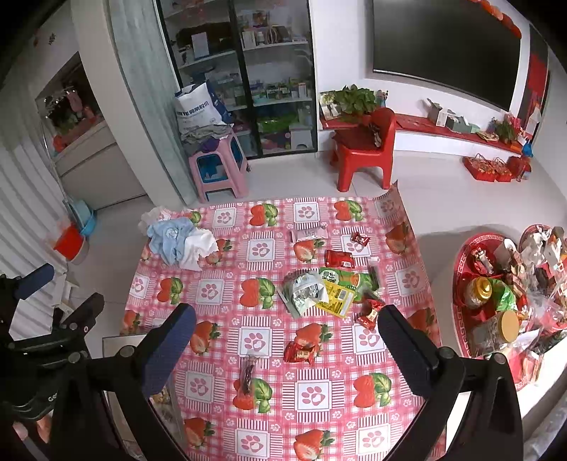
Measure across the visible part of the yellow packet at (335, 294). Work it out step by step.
True span ~ 6.8 cm
Edges: (329, 312), (340, 285)
Span in the image = sqrt((340 - 329)**2 + (312 - 285)**2) = 29 px
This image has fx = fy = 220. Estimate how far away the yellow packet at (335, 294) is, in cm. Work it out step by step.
Distance from the camera = focal length * true span / span in the image = 220 * 6.8 / 29 = 51.6 cm
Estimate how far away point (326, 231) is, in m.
0.605
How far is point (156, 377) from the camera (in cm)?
6.2
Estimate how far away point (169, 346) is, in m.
0.077
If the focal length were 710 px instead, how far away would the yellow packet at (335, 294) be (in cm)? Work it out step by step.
Distance from the camera = focal length * true span / span in the image = 710 * 6.8 / 29 = 166.5 cm
